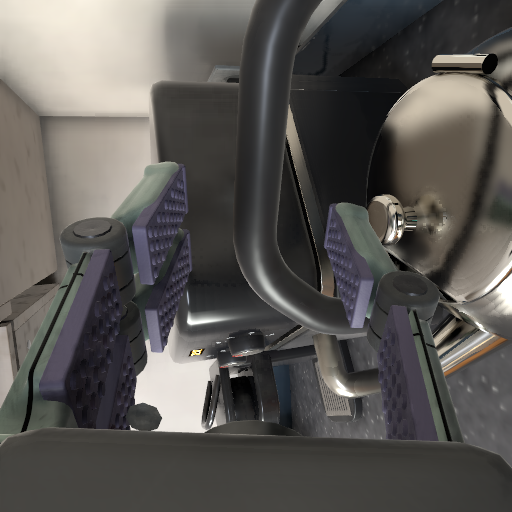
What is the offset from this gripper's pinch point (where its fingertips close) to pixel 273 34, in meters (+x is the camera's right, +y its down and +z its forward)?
(0.005, -0.068, -0.008)

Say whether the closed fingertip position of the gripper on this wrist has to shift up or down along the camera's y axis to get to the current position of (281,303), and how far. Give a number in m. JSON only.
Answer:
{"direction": "down", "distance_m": 0.025}

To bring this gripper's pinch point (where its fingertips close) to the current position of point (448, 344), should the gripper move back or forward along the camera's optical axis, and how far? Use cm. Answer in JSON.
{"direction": "forward", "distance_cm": 9.3}

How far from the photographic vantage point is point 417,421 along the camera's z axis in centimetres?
6.7

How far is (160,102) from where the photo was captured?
34.5 cm

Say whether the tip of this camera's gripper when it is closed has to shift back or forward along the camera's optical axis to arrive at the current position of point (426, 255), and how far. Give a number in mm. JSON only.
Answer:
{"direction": "forward", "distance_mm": 45}

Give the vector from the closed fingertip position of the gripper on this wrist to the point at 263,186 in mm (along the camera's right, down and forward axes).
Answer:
(2, -23, 13)

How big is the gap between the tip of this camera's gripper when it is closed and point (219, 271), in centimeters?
16.6

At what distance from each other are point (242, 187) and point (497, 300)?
11.5 centimetres

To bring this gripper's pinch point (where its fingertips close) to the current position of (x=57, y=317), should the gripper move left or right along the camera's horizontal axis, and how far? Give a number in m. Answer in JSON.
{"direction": "left", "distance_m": 0.035}

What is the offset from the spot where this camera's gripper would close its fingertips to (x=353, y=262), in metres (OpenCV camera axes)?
(0.027, 0.005, -0.023)

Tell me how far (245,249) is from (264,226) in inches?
0.50

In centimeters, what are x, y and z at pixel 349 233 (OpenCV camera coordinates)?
(3.0, -0.7, 12.3)

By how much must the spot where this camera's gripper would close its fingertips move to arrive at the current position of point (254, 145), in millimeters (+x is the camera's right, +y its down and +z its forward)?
(-1, -36, 7)

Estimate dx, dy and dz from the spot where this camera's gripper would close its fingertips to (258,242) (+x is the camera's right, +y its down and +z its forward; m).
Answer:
(0.001, -0.002, 0.023)

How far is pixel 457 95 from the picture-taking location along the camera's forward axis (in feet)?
0.51

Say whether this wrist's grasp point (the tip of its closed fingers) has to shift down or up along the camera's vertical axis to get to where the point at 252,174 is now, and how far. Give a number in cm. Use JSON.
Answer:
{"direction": "up", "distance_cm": 2.7}

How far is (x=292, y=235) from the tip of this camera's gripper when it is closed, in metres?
0.19

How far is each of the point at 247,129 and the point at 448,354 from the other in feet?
0.58

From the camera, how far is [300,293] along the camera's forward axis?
175mm
